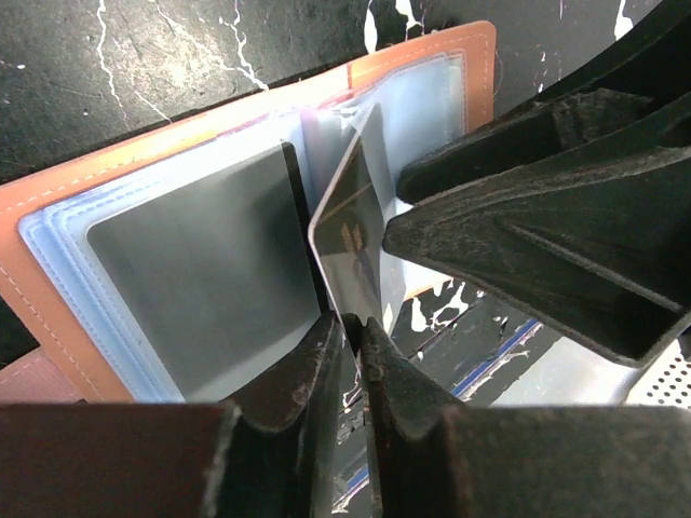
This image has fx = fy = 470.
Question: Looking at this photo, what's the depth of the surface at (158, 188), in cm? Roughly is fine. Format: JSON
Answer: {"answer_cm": 12}

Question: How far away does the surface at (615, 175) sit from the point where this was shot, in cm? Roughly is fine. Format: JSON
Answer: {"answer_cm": 10}

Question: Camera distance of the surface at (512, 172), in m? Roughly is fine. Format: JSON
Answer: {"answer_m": 0.12}

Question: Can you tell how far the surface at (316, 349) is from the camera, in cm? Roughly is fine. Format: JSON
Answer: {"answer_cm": 11}

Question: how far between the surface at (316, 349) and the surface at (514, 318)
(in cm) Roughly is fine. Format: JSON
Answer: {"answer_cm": 22}

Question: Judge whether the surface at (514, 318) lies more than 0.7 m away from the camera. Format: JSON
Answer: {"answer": false}

